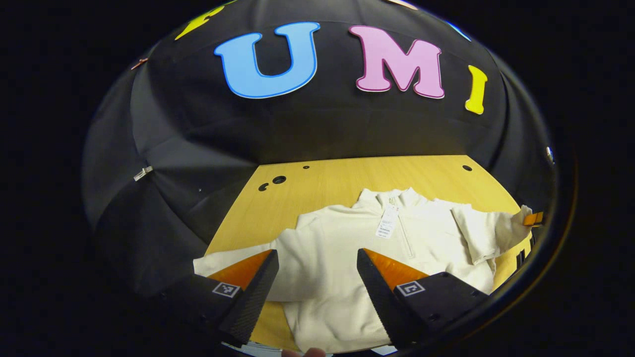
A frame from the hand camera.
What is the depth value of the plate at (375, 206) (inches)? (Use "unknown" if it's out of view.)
unknown

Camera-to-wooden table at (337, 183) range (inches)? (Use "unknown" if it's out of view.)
It's about 21.3 inches away.

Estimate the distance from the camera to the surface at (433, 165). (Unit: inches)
The depth is 21.7 inches.

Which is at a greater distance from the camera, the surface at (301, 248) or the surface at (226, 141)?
The surface at (226, 141) is more distant.

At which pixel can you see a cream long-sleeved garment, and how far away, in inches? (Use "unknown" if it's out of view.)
(347, 247), 12.5 inches

